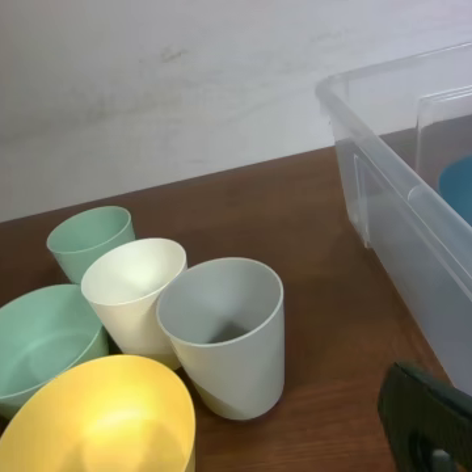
Would turning the camera left reduce the error in centring the blue-green cup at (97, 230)?
Answer: yes
If someone wants to set a spoon beside the blue-green cup on the side opposite the gripper, which side, right or left, in the camera's view should they use?
Answer: left
Suppose a sheet of paper hides the photo's right half. Would most of the bowl at (106, 420) be hidden?
Answer: no
